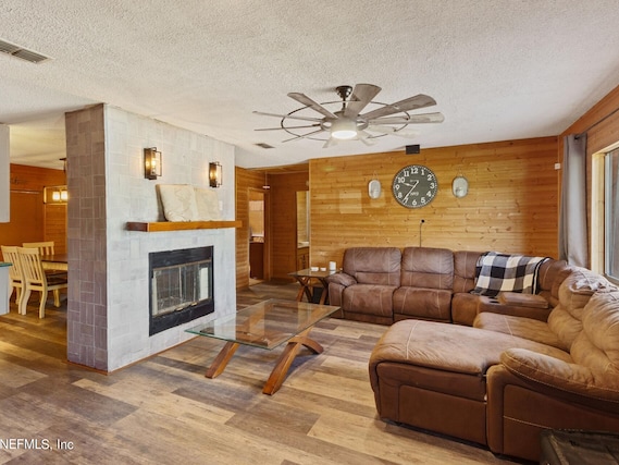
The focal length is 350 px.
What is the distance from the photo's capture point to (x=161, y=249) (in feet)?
12.2

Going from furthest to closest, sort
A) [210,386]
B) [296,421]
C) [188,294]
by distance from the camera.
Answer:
[188,294] > [210,386] > [296,421]

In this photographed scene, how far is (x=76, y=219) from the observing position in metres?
3.32

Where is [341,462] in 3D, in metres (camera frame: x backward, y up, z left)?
(-2.03, -1.32, -0.18)

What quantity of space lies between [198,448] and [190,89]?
255 cm

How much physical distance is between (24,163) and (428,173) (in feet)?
22.9

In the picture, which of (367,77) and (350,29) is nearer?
(350,29)

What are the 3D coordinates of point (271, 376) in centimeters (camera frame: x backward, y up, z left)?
(-289, -118, 31)

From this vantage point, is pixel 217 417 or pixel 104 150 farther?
pixel 104 150

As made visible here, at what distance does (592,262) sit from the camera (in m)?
3.67

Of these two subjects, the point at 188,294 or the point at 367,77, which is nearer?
the point at 367,77

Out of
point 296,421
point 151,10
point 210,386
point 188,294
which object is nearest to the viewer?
point 151,10

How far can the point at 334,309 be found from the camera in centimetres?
368

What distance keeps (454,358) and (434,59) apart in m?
1.93

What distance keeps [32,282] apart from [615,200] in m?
7.31

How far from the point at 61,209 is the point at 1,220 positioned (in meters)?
3.76

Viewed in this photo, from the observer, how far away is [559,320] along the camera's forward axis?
284 cm

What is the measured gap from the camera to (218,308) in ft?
14.9

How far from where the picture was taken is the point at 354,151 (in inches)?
217

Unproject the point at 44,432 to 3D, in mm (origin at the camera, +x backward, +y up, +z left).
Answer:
(-2287, -1313, 1741)

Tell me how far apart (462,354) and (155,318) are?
2922 millimetres

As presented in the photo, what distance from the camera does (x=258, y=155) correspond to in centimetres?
558

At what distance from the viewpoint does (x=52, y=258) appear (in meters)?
5.33
